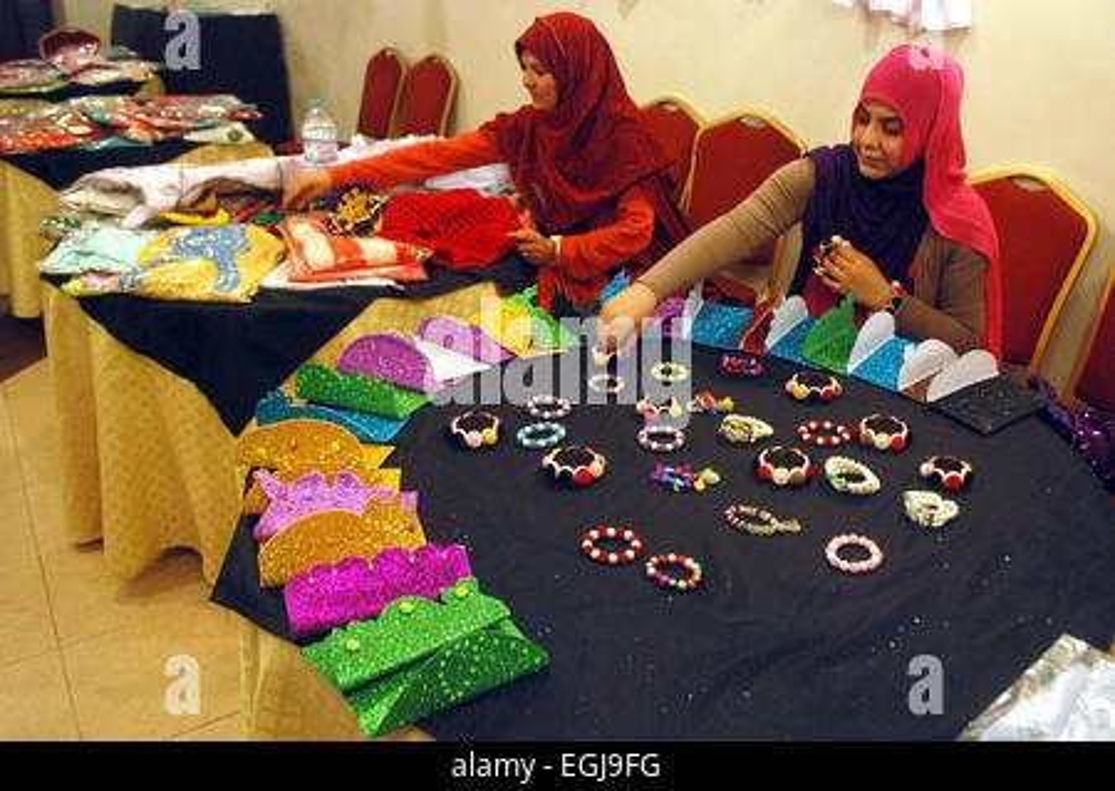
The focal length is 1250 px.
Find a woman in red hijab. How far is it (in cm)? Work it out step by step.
Position in the image: (556, 167)
Opposite edges: (303, 177), (670, 192)
Apparent span = √((670 − 303)² + (192 − 177)²) = 367 px
Real span ≈ 75.4 cm
Depth = focal length × real span / apparent span = 1250 × 75.4 / 367 = 256.8 cm
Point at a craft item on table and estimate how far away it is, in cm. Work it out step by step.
Position in the image: (424, 655)
Opposite edges: (328, 678), (524, 636)
Apparent span = √((524 − 328)² + (678 − 636)²) = 200 px
Real span ≈ 23.1 cm
Depth = focal length × real span / apparent span = 1250 × 23.1 / 200 = 144.4 cm
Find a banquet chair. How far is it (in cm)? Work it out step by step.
Position in the image: (1034, 256)
Opposite edges: (1034, 169), (1034, 373)
Apparent span = 373 − 169 = 204 px
Real span ≈ 41.3 cm
Depth = focal length × real span / apparent span = 1250 × 41.3 / 204 = 253.1 cm
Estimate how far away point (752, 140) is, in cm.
300.8
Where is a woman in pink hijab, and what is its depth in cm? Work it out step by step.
Position in the image: (863, 219)
Opposite edges: (600, 313), (962, 184)
Apparent span = √((962 − 600)² + (313 − 184)²) = 384 px
Real span ≈ 66.0 cm
Depth = focal length × real span / apparent span = 1250 × 66.0 / 384 = 214.8 cm
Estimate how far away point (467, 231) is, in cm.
246.6
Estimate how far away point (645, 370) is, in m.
2.037
